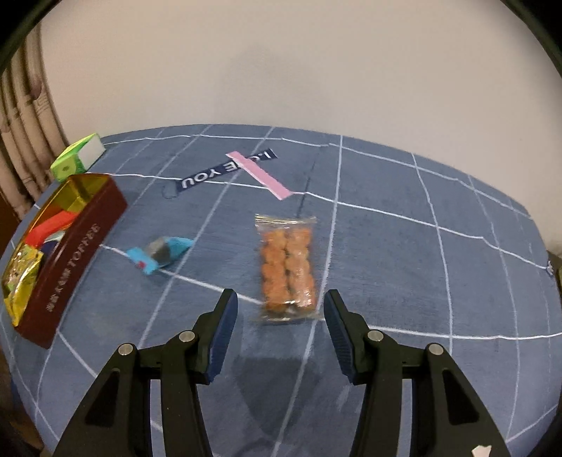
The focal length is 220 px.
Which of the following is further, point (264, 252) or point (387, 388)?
point (264, 252)

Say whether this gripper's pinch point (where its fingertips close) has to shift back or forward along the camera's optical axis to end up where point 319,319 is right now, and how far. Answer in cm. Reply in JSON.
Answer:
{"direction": "forward", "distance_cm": 2.1}

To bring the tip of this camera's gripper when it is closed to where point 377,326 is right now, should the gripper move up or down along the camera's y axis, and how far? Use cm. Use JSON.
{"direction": "down", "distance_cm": 3.0}

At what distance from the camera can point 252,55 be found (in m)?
0.254

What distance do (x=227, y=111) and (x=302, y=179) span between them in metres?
0.230

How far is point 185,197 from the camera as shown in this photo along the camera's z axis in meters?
0.236

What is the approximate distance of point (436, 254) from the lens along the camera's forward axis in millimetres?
179

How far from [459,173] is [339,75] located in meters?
0.264

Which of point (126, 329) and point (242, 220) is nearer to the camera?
point (126, 329)

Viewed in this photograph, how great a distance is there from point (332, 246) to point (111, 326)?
21.8 centimetres

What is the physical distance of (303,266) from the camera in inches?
6.30

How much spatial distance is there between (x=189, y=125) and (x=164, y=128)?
0.073m

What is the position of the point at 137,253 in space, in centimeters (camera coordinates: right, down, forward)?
(-12.6, 1.3, 16.0)

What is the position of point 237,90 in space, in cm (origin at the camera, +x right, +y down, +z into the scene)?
(-7.4, -26.1, 30.8)

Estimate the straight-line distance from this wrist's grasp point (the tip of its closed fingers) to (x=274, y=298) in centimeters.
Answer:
1.7

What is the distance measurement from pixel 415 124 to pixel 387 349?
346 mm

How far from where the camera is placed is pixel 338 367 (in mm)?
127

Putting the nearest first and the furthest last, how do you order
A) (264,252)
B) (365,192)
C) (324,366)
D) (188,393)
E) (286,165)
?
1. (188,393)
2. (324,366)
3. (264,252)
4. (365,192)
5. (286,165)

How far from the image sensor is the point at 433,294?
0.154m

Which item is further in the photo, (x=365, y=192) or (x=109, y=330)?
(x=365, y=192)

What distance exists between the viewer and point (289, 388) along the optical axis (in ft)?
0.392

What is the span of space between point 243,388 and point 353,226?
17.0 cm

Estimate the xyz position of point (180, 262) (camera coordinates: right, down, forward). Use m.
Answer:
(-0.092, 0.021, 0.182)

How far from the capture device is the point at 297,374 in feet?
0.413

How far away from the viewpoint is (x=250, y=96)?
31.2 centimetres

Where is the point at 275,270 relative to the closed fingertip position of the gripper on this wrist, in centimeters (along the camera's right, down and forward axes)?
(-0.4, -1.4, 2.9)

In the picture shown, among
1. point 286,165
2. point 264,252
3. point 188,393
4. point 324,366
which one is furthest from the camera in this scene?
point 286,165
